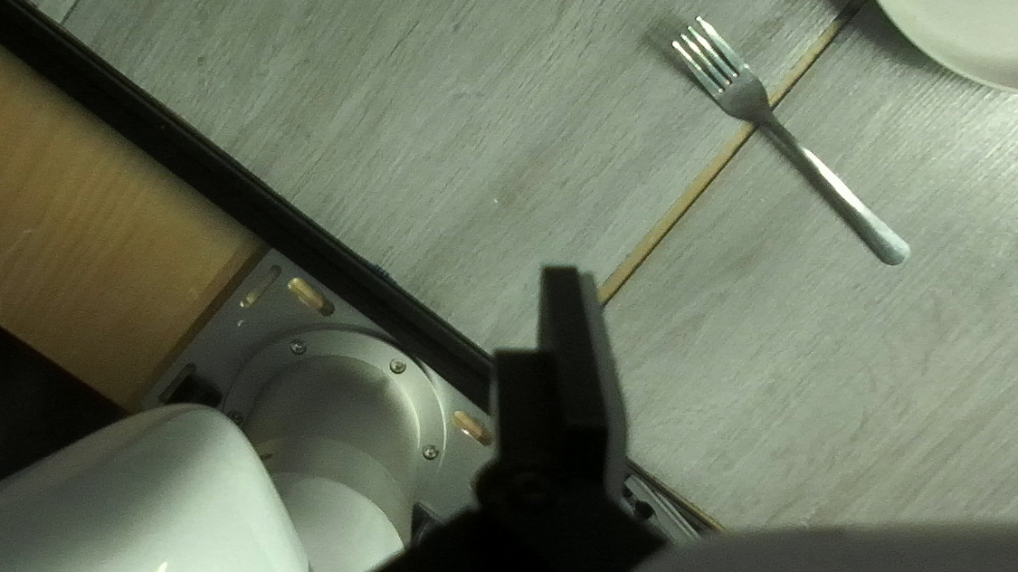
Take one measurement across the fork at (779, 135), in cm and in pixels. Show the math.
True size: about 17.6 cm
Opposite edges: (684, 32), (897, 264)
Size in the image = sqrt((897 - 684)^2 + (264 - 32)^2) = 315 px
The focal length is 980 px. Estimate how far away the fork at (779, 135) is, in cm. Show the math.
Depth = focal length * true size / size in the image = 980 * 17.6 / 315 = 54.8 cm
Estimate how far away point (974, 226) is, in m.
0.537
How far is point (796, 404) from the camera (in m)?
0.566
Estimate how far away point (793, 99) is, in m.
0.516
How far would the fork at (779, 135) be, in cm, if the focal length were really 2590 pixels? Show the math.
Depth = focal length * true size / size in the image = 2590 * 17.6 / 315 = 144.7 cm
